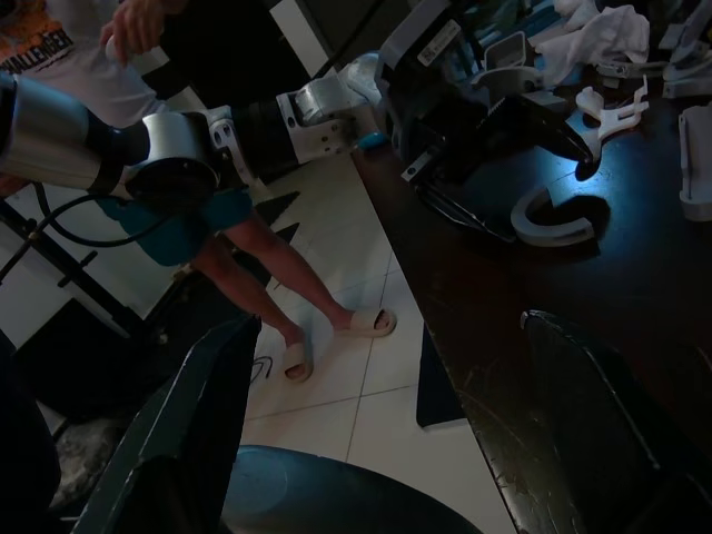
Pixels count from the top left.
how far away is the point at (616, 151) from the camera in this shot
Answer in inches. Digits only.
12.4

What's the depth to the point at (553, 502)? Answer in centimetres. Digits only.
15.5

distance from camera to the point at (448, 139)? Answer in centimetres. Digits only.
29.0

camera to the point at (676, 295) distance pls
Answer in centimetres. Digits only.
19.7

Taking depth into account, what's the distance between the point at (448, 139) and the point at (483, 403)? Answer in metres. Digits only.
0.167

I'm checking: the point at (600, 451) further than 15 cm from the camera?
No

